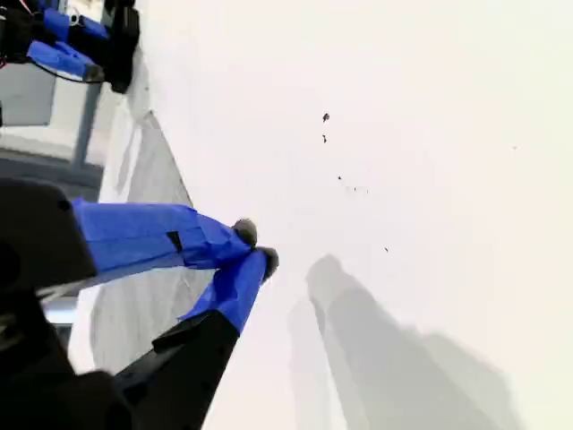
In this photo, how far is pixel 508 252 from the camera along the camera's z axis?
0.317ft

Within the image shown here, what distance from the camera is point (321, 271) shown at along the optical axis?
15.2cm

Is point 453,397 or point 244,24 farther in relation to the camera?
point 244,24

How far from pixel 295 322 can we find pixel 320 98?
9.4cm

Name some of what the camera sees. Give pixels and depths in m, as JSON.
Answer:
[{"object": "towel", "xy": [144, 179], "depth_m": 0.405}]

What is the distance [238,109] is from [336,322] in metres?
0.152

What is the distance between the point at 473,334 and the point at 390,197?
4.8cm

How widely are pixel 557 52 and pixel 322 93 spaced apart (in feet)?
0.303

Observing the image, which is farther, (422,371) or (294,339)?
(294,339)

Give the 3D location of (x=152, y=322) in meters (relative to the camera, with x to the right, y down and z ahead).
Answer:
(-0.104, 0.082, 0.309)

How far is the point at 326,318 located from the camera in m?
0.145

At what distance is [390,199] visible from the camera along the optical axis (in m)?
0.130

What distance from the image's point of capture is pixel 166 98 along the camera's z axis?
0.384m

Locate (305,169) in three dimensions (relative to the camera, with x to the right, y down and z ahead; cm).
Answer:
(0.7, -1.9, 17.3)

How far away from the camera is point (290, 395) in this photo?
6.05 inches

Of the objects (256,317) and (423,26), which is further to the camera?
(256,317)

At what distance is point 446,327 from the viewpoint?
10.6cm

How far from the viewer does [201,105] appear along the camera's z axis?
30.2 cm
